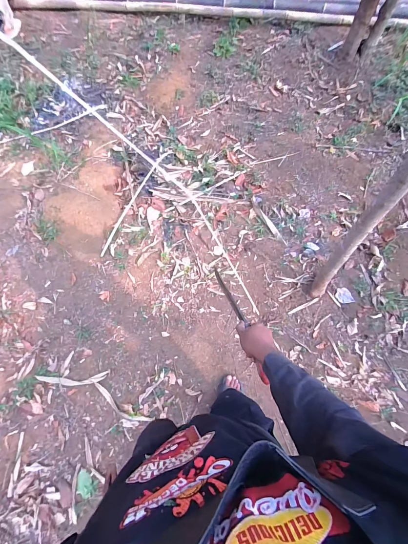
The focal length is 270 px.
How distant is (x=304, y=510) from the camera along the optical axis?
0.647 feet

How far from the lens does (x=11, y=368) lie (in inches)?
55.22

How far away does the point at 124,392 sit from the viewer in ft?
4.453

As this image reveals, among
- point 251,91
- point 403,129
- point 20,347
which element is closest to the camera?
point 20,347

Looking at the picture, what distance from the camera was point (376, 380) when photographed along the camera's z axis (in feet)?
4.314

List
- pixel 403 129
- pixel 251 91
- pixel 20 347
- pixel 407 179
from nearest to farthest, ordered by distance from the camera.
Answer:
pixel 407 179 → pixel 20 347 → pixel 403 129 → pixel 251 91

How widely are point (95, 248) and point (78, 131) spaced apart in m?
0.930

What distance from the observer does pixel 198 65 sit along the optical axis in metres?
2.188

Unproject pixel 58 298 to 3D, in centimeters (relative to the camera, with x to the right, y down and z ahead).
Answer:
(-81.7, 14.7, 153.1)

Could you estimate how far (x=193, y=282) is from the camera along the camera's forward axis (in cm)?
155.9

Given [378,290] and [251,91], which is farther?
[251,91]

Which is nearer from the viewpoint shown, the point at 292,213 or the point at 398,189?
the point at 398,189

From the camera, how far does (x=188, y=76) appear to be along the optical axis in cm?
214.0

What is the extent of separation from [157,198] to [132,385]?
1104 millimetres

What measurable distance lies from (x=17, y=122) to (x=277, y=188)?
1873 millimetres

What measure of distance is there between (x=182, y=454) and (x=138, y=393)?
1139 mm

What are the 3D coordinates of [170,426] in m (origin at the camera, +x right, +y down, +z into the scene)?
(-0.091, 0.417, 0.739)

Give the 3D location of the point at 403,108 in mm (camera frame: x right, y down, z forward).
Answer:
(1395, -1142, 1909)

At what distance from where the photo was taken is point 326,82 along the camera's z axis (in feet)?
6.980

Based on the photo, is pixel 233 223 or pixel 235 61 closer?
pixel 233 223

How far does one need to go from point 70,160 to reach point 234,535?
2087mm

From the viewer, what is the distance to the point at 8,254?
1.650 m

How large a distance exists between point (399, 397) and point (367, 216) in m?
0.983
